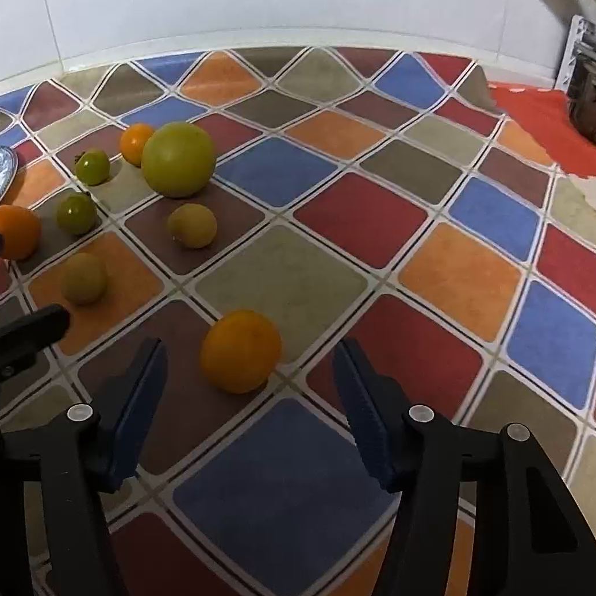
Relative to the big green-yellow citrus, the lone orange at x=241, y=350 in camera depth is closer.
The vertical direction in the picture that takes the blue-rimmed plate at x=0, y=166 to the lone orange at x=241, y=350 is down.
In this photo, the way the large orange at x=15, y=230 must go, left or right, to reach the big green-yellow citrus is right.
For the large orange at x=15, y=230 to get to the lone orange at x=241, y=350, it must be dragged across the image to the right.
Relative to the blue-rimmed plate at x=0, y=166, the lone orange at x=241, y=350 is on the right in the image.
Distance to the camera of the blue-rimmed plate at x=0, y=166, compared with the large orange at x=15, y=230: farther.
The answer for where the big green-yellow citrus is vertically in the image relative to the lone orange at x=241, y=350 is up.
